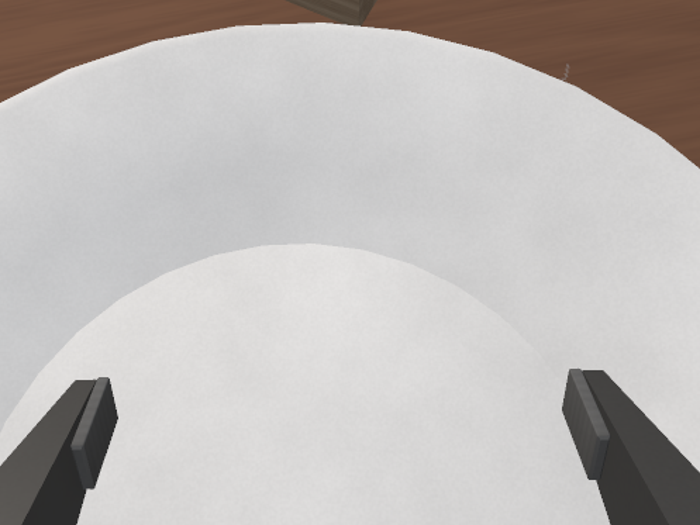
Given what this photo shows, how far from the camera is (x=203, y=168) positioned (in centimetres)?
18.5

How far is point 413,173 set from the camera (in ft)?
0.605

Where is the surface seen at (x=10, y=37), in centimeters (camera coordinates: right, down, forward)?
(-9.7, -6.5, 21.3)

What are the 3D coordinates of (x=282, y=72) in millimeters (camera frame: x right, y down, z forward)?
(-17, -47, 186)

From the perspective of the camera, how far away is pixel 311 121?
18.6 cm

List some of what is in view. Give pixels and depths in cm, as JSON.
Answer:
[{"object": "plate", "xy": [309, 332], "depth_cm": 17.7}]

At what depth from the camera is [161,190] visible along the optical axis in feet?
0.603

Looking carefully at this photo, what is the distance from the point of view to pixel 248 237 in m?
0.185

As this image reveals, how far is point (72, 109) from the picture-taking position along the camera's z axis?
0.181 metres

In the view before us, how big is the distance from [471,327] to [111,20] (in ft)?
0.441

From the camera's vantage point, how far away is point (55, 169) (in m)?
0.179

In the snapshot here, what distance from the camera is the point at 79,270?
0.179 m
